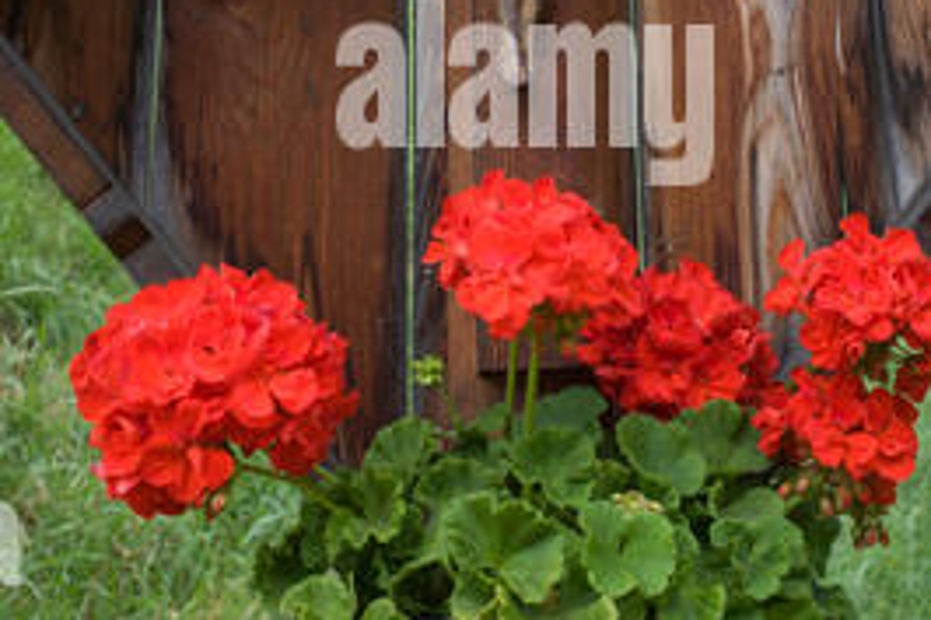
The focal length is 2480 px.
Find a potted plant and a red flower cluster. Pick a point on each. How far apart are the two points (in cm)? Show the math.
Potted plant: pixel (547, 530), depth ≈ 121.2 cm
Red flower cluster: pixel (859, 362), depth ≈ 130.0 cm
Offset across the image ≈ 18.0 cm
Depth offset = 130.0 − 121.2 = 8.8 cm
Straight-line distance = √(offset across the image² + depth offset²) = √(18.0² + 8.8²) = 20.0 cm
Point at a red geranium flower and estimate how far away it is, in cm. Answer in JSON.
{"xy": [208, 387], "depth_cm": 119.1}
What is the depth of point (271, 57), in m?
1.618
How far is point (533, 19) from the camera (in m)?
1.456
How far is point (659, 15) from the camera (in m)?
1.627
